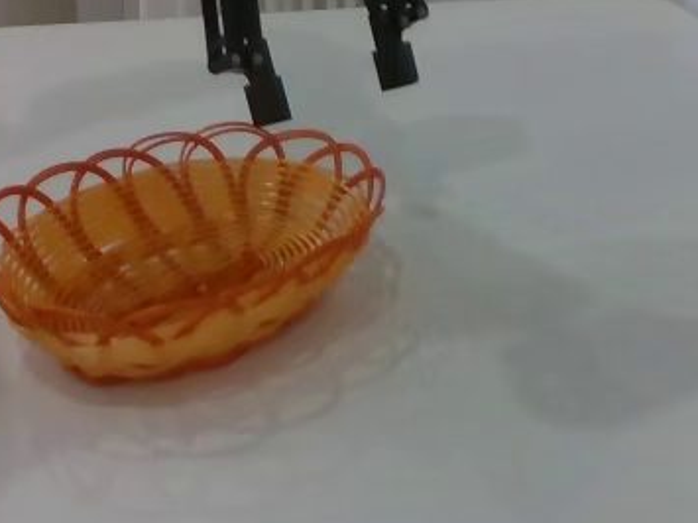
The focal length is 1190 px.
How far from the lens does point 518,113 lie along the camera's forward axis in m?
0.67

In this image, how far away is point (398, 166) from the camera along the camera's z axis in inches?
23.57

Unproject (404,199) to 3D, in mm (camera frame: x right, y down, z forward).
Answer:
(26, -29, 564)

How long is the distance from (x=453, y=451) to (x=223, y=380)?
8.7cm

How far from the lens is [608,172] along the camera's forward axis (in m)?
0.60

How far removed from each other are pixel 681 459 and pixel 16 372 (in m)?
0.23

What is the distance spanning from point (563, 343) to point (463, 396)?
0.181 feet

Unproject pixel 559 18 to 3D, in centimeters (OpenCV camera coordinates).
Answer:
(14.1, -16.4, 82.2)

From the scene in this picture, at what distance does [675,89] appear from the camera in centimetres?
70.7

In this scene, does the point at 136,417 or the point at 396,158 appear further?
the point at 396,158

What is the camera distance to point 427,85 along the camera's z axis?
0.70 metres

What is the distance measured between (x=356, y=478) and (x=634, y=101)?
1.255 ft

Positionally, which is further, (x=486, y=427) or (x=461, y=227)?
(x=461, y=227)

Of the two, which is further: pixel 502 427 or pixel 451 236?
pixel 451 236

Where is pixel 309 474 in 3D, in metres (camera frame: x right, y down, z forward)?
(-0.013, 0.068, 0.379)

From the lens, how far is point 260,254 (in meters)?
0.50

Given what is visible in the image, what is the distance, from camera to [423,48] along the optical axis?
0.76 m

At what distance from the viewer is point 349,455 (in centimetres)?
38.9

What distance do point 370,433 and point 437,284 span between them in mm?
108

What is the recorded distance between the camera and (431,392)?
1.390 feet

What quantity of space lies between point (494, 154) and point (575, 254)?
111mm

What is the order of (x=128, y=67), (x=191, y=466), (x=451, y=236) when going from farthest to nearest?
(x=128, y=67), (x=451, y=236), (x=191, y=466)

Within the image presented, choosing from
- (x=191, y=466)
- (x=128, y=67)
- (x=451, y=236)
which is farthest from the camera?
(x=128, y=67)
